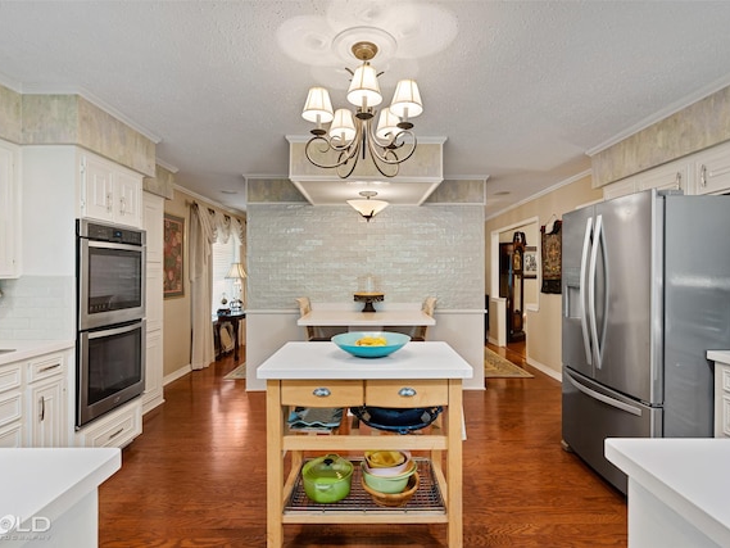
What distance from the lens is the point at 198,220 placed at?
599 cm

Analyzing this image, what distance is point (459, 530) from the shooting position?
71.8 inches

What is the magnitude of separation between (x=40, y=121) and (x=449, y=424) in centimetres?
299

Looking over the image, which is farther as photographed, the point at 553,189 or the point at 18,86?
the point at 553,189

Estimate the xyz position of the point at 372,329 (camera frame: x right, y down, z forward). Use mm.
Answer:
(76, 529, 4031)

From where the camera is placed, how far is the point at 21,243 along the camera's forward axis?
2.68 metres

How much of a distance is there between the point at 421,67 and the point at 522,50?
21.1 inches

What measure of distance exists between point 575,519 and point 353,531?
3.86 feet

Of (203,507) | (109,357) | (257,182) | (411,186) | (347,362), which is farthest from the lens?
(257,182)

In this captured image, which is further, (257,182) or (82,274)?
(257,182)

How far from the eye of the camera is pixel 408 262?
4.99m

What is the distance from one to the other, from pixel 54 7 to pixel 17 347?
178 centimetres

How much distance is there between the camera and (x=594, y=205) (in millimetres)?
2684

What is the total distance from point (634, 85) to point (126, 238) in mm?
3535

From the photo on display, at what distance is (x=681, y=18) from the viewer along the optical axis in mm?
1863

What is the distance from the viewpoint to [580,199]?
477 centimetres

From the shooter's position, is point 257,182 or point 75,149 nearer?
point 75,149

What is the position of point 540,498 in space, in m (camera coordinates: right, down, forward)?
(1.02, 1.30, 2.41)

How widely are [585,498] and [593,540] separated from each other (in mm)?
425

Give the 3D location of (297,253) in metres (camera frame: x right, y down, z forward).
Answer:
(-0.79, -0.24, 4.96)

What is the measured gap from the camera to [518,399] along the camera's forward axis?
4.37m

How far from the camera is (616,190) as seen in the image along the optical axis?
142 inches

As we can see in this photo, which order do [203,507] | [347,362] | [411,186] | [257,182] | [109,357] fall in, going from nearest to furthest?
1. [347,362]
2. [203,507]
3. [109,357]
4. [411,186]
5. [257,182]
